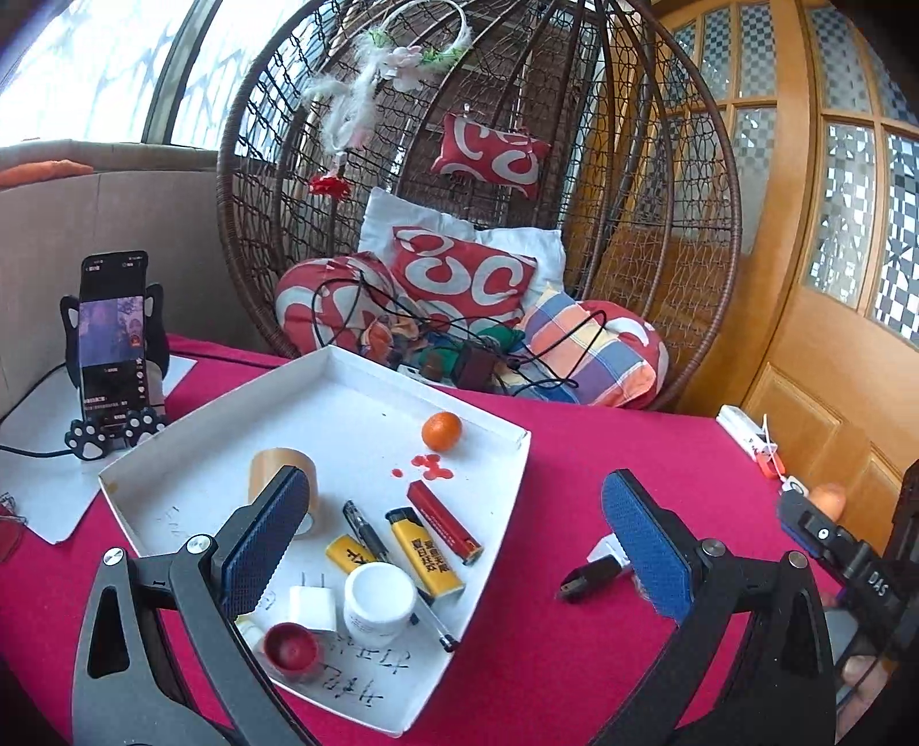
Question: Pulling a string tight with the red lighter as the anchor and the dark red cap located at (292,652) as the far end, which way does it stretch in the image, left or right?
Answer: Left.

Question: Pulled directly away from the camera, would the white plug adapter lead the way ahead of the red lighter?
Answer: No.

Question: If a horizontal line swept down the image from its top edge, which would it touch first, the small orange located at (441,431) or the white round jar?
Answer: The small orange.

Question: Asked to hand over the right-hand one of the two as seen in the picture, which would you give, the small orange located at (441,431) or the dark red cap located at (292,652)?
Answer: The small orange.

Question: Ranked by vertical place in the image, with rank 1 nearest the top edge, which of the white round jar or the small orange located at (441,431) has the higher-numbered rank?
Answer: The white round jar.

